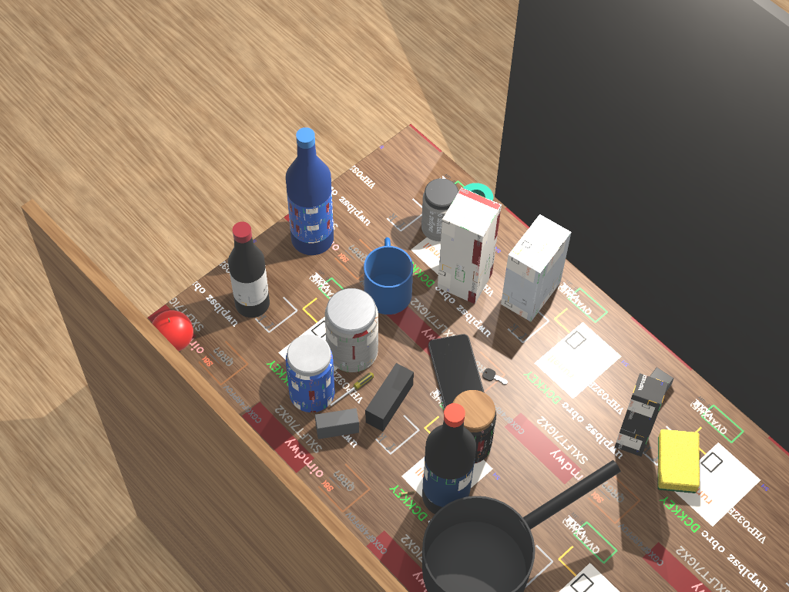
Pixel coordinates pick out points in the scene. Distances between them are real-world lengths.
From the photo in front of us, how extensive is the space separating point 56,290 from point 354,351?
0.48m

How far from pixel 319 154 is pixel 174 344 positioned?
1205 millimetres

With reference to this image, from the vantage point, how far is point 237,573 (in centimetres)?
250.0

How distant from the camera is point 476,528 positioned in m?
2.29

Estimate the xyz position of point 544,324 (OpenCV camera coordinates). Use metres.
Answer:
(0.258, 0.048, 2.481)

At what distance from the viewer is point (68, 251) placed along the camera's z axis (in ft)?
6.56

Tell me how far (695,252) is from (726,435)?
0.49m

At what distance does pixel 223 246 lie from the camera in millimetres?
3376

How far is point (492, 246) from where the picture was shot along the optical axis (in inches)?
95.54

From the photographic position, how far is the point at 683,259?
9.213 feet

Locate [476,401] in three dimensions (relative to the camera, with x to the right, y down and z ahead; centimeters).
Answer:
(12.8, 16.4, 225.6)

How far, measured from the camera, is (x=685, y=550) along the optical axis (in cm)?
227.6

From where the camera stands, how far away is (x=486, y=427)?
7.358 ft

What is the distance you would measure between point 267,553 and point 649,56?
106.9 centimetres

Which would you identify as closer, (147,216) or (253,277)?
(253,277)

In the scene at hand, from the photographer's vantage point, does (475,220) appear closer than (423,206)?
Yes
